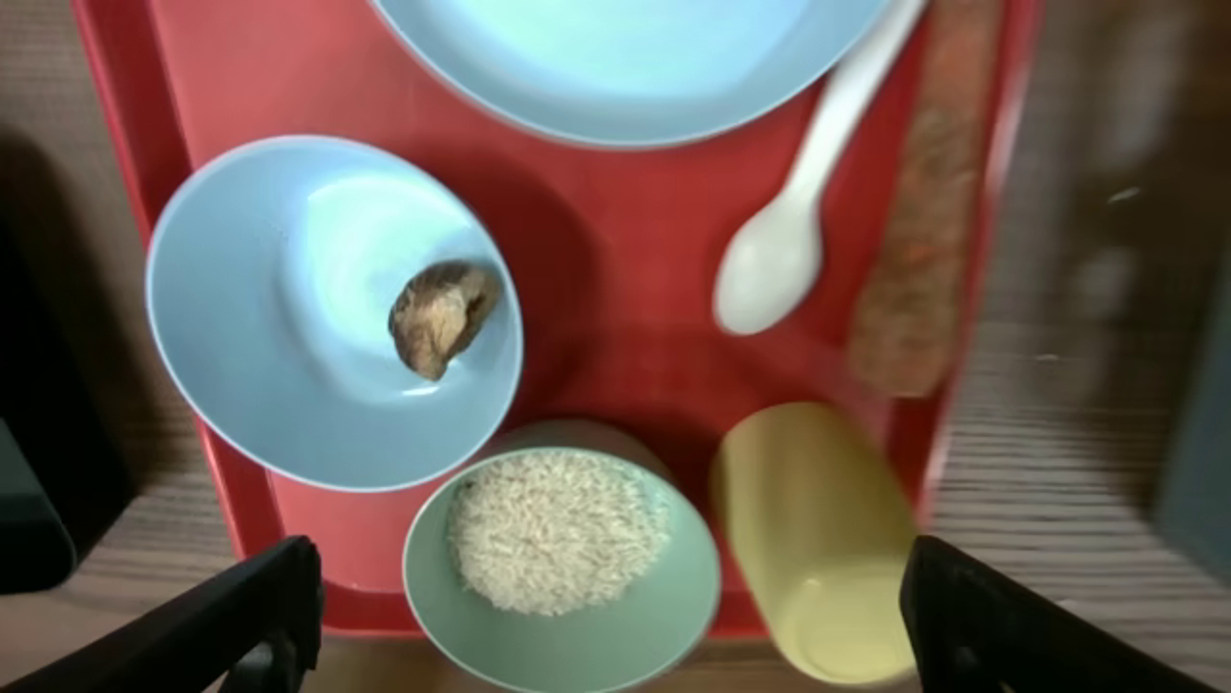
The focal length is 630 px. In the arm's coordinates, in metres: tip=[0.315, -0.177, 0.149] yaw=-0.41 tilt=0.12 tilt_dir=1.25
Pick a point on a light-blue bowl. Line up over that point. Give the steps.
Light-blue bowl: pixel (304, 222)
Going straight down, the gripper lands at: (619, 300)
Gap right in the image ≈ -0.116 m
Gap up in the image ≈ 0.029 m
Image right, in the arm's axes = (cos(yaw), sin(yaw)) = (cos(-0.41), sin(-0.41)) = (0.917, -0.399)
Image up, in the arm's axes = (-sin(yaw), cos(yaw)) = (0.399, 0.917)
Move = gap right × image right + gap up × image up = -0.116 × (0.917, -0.399) + 0.029 × (0.399, 0.917) = (-0.095, 0.073) m
New position = tip + move = (0.315, -0.177) + (-0.095, 0.073) = (0.220, -0.104) m
Length of the move = √((-0.095)² + 0.073²) = 0.120 m
Lined up before the move (within 0.02 m)? 0.120 ≥ 0.02, so no
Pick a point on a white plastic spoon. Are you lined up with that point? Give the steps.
White plastic spoon: pixel (772, 260)
Going straight down, the gripper lands at: (619, 300)
Gap right in the image ≈ 0.055 m
Gap up in the image ≈ 0.019 m
Image right, in the arm's axes = (cos(yaw), sin(yaw)) = (cos(-0.41), sin(-0.41)) = (0.917, -0.399)
Image up, in the arm's axes = (-sin(yaw), cos(yaw)) = (0.399, 0.917)
Move = gap right × image right + gap up × image up = 0.055 × (0.917, -0.399) + 0.019 × (0.399, 0.917) = (0.058, -0.005) m
New position = tip + move = (0.315, -0.177) + (0.058, -0.005) = (0.373, -0.182) m
Length of the move = √(0.058² + (-0.005)²) = 0.058 m
Lined up (within 0.02 m)? 0.058 ≥ 0.02, so no
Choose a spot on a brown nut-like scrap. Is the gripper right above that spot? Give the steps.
Brown nut-like scrap: pixel (451, 295)
Going straight down, the gripper lands at: (619, 300)
Gap right in the image ≈ -0.056 m
Gap up in the image ≈ 0.009 m
Image right, in the arm's axes = (cos(yaw), sin(yaw)) = (cos(-0.41), sin(-0.41)) = (0.917, -0.399)
Image up, in the arm's axes = (-sin(yaw), cos(yaw)) = (0.399, 0.917)
Move = gap right × image right + gap up × image up = -0.056 × (0.917, -0.399) + 0.009 × (0.399, 0.917) = (-0.048, 0.031) m
New position = tip + move = (0.315, -0.177) + (-0.048, 0.031) = (0.267, -0.146) m
Length of the move = √((-0.048)² + 0.031²) = 0.057 m
Lined up (within 0.02 m)? 0.057 ≥ 0.02, so no
